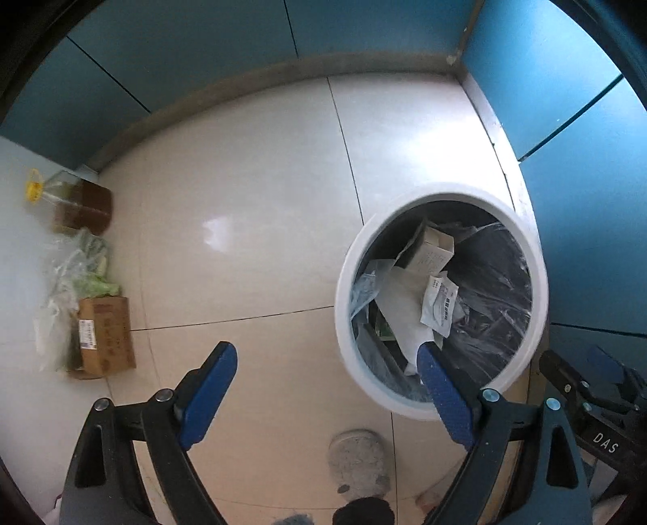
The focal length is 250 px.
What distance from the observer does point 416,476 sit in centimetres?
41.0

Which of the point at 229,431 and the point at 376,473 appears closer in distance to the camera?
the point at 376,473

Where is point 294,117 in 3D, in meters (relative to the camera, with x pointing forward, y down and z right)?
(0.477, -0.366, -0.063)

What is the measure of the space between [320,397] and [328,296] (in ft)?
0.672

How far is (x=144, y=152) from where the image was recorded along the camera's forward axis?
516 mm

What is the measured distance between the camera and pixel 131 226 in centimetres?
50.3

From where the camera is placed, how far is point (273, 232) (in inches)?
18.46

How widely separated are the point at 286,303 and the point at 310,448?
0.325 m

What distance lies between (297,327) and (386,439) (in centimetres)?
31.3

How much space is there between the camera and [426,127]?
0.443 metres

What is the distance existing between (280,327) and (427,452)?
44.1 centimetres

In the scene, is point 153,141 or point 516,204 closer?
point 516,204

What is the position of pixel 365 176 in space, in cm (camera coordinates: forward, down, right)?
(45.6, -19.9, 8.6)

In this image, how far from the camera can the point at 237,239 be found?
47.4cm

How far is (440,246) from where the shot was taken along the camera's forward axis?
28.3 centimetres

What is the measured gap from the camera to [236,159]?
48.6 centimetres

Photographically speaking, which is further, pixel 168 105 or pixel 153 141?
pixel 153 141

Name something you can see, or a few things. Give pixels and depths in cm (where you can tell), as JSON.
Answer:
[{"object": "cardboard box", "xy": [107, 334]}, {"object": "blue cabinet fronts", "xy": [586, 226]}, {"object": "oil bottle", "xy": [80, 202]}, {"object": "pale tiled floor", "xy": [251, 226], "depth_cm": 47.3}]
